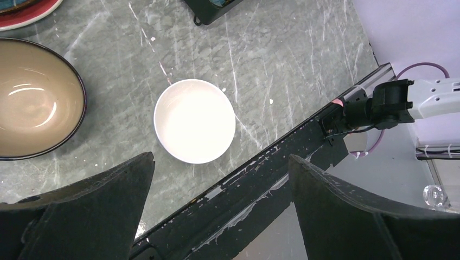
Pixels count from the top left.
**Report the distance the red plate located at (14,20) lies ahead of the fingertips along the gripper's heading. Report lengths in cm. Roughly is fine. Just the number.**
18

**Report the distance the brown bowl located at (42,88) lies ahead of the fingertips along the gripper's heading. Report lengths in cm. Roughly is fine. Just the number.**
14

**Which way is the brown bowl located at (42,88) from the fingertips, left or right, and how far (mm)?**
225 left

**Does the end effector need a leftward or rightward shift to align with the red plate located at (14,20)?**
left

